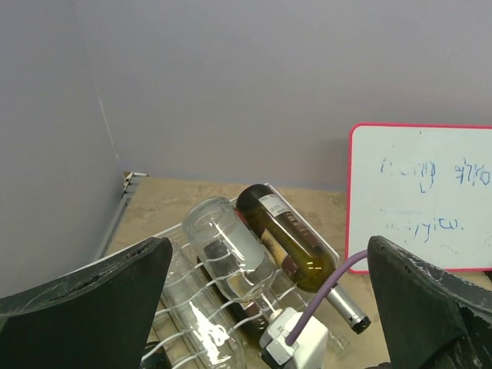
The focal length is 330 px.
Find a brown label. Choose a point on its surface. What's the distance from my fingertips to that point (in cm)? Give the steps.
Where the fingertips would meet: pixel (267, 243), depth ≈ 14.8 cm
Brown label: pixel (283, 259), depth ≈ 51.2 cm
Ahead = object depth − fingertip depth = 51.2 − 14.8 = 36.4 cm
Right of the fingertips ≈ 0.6 cm
Down from the fingertips ≈ 8.6 cm
Distance = √(ahead² + right² + down²) = √(36.4² + 0.6² + 8.6²) = 37.4 cm
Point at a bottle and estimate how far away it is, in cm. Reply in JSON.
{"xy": [303, 257], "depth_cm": 49.9}
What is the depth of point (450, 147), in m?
0.65
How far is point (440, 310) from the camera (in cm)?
8.1
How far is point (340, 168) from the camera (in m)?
0.81
